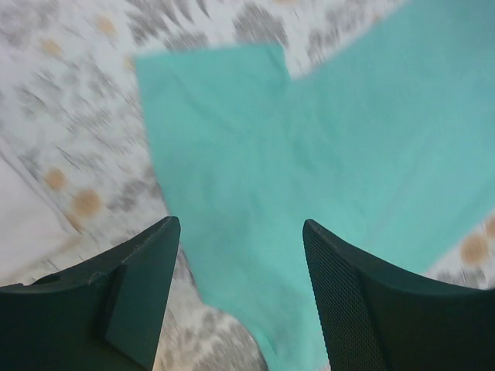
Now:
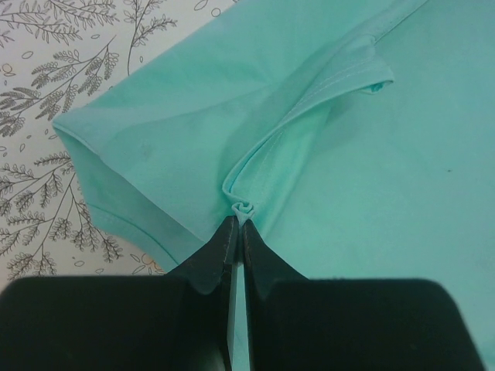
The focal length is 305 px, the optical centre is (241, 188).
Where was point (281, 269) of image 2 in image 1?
on the gripper
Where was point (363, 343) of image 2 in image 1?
on the gripper
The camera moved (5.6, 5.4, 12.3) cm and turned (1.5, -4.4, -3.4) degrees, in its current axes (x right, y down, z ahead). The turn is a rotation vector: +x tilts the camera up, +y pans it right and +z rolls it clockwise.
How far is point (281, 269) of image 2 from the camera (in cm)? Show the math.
Match in image 1: it moves with the camera, so can't triangulate
Depth ≈ 8.4 cm
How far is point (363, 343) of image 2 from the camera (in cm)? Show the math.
Match in image 1: it moves with the camera, so can't triangulate
Depth ≈ 3.0 cm
